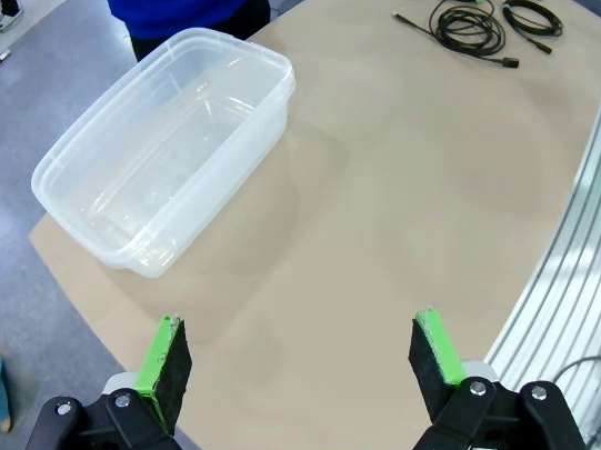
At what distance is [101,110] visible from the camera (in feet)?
1.558

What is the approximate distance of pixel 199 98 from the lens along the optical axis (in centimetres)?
59.1

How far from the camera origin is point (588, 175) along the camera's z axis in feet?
2.240

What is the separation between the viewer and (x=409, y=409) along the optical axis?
397mm

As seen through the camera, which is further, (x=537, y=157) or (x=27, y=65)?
(x=27, y=65)

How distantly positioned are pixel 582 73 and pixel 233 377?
805 mm

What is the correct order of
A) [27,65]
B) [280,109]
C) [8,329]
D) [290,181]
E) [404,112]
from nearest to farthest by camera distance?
[280,109]
[290,181]
[404,112]
[8,329]
[27,65]

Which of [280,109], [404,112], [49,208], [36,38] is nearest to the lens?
[49,208]

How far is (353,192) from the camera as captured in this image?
520 mm

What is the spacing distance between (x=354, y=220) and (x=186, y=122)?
11.44 inches

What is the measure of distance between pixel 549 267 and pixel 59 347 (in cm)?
161.5

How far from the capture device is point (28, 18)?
247.1cm

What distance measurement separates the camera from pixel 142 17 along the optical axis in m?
0.742

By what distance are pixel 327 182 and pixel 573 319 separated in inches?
18.88

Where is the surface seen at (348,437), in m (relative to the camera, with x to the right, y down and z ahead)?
(0.051, 0.226, 0.388)

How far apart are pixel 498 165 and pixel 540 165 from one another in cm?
7.4

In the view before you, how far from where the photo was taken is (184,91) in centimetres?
57.9

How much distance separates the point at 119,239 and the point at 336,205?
28.6cm

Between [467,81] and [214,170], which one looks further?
[467,81]

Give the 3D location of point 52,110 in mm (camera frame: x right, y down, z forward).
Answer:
(-1398, -641, 1915)

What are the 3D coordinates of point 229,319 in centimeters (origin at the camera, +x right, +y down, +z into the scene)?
(-8.2, 10.9, 45.4)

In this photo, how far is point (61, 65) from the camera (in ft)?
6.892
